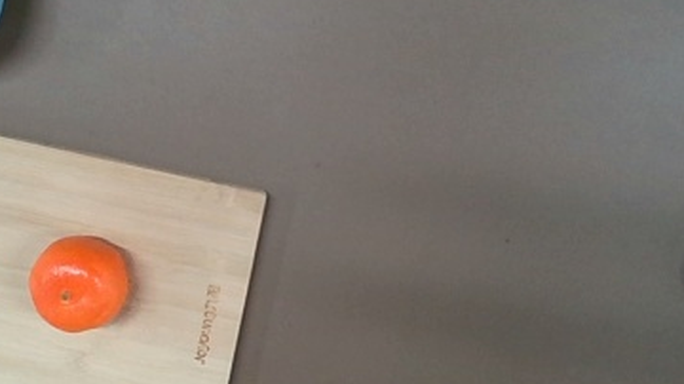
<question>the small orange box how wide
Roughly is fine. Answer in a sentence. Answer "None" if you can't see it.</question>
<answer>None</answer>
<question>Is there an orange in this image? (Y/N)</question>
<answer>Y</answer>
